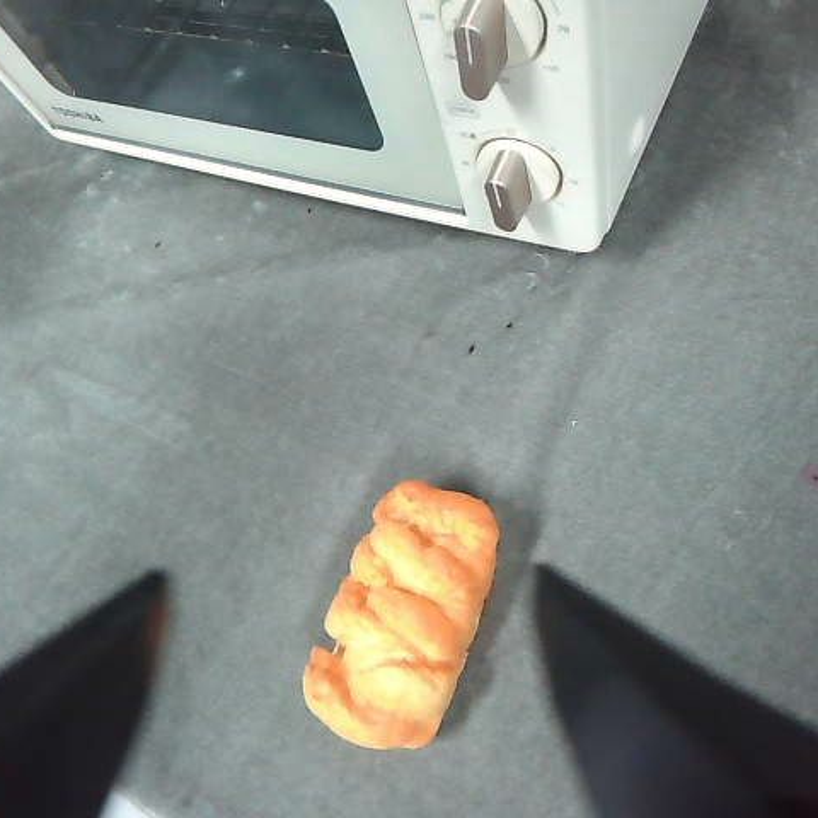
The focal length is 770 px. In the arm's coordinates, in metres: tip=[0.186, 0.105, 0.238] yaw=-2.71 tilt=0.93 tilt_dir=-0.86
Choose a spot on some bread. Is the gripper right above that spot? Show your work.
Bread: at (404, 610)
Going straight down, the gripper lands at: (532, 738)
Offset right in the picture ≈ -0.038 m
Offset up in the picture ≈ 0.042 m
Picture right, in the arm's axes = (cos(yaw), sin(yaw)) = (cos(-2.71), sin(-2.71)) = (-0.908, -0.418)
Picture up, in the arm's axes = (-sin(yaw), cos(yaw)) = (0.418, -0.908)
Move = offset right × picture right + offset up × picture up = -0.038 × (-0.908, -0.418) + 0.042 × (0.418, -0.908) = (0.052, -0.022) m
Target = tip + move = (0.186, 0.105) + (0.052, -0.022) = (0.238, 0.083) m
Length of the move = √(0.052² + (-0.022)²) = 0.056 m
Lined up (within 0.02 m)? 0.056 ≥ 0.02, so no
